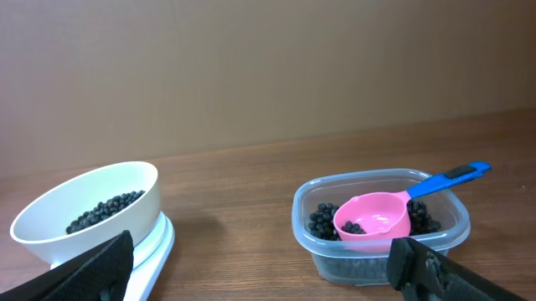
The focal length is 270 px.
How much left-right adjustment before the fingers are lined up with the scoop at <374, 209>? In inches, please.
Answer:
4.6 inches to the right
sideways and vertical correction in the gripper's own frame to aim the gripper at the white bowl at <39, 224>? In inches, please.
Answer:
11.2 inches to the left, 6.1 inches down
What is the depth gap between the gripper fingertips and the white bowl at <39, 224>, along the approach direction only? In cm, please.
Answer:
19.5 centimetres
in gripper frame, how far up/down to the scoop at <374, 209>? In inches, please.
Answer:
4.2 inches down
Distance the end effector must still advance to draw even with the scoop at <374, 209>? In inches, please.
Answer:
6.5 inches
